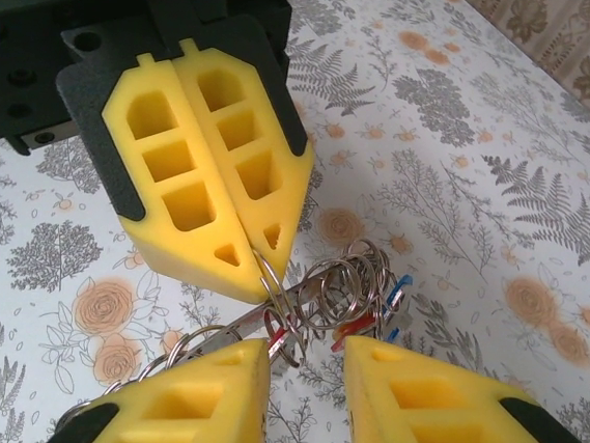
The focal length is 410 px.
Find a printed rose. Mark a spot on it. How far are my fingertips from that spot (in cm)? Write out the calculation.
Where the fingertips would meet: at (307, 356), depth ≈ 9.3 cm
Printed rose: at (103, 306), depth ≈ 28.7 cm
Ahead = object depth − fingertip depth = 28.7 − 9.3 = 19.4 cm
Right of the fingertips ≈ -14.3 cm
Down from the fingertips ≈ 3.9 cm
Straight-line distance = √(ahead² + right² + down²) = √(19.4² + (-14.3)² + 3.9²) = 24.4 cm
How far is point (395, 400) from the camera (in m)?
0.064
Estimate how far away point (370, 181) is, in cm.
39.2
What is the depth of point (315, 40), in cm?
51.0
